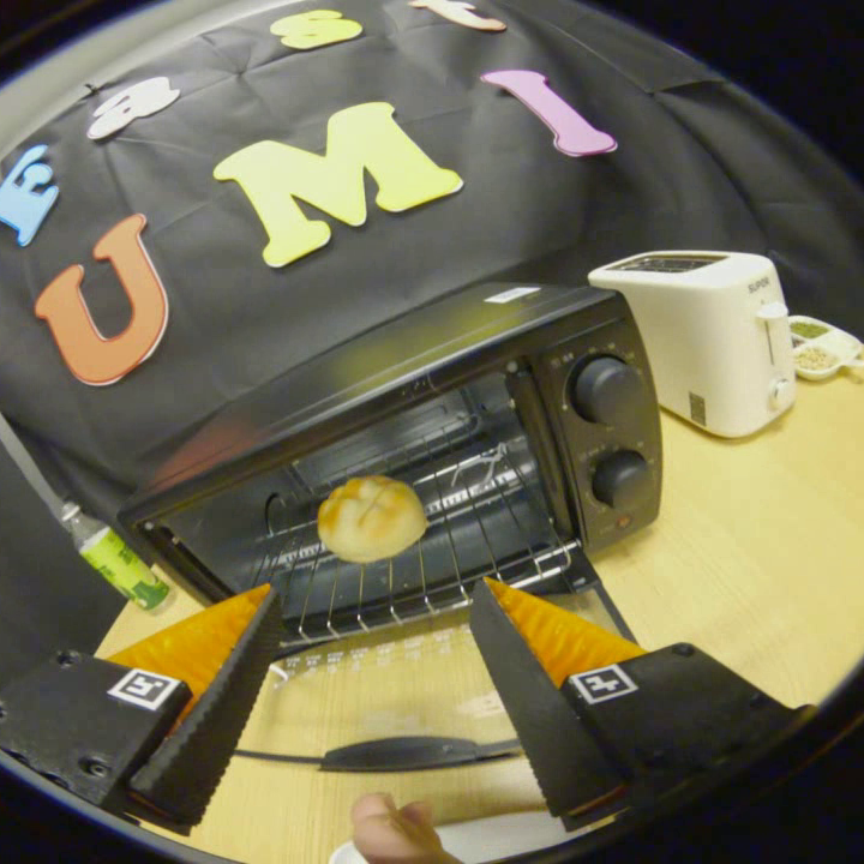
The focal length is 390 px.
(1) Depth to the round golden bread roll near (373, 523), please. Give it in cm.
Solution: around 22.0 cm
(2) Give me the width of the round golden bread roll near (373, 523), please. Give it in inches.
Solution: around 2.5 in
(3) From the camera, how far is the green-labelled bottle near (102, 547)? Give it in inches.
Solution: around 14.8 in
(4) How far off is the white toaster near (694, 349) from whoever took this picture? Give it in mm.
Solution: around 223 mm
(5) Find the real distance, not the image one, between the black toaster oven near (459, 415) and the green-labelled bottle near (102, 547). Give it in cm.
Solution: around 45.0 cm
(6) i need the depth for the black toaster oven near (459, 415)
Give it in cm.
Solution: around 39.6 cm
